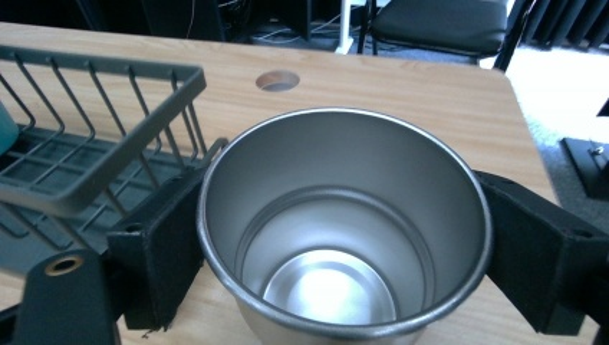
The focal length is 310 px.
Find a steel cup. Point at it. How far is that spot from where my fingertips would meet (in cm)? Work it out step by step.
Where the fingertips would meet: at (328, 190), depth ≈ 11.2 cm
Steel cup: at (345, 230), depth ≈ 13.5 cm
Ahead = object depth − fingertip depth = 13.5 − 11.2 = 2.3 cm
Right of the fingertips ≈ 0.9 cm
Down from the fingertips ≈ 1.9 cm
Total distance = √(ahead² + right² + down²) = √(2.3² + 0.9² + 1.9²) = 3.1 cm
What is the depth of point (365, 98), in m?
0.32
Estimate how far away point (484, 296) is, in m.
0.17
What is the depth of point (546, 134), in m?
1.25
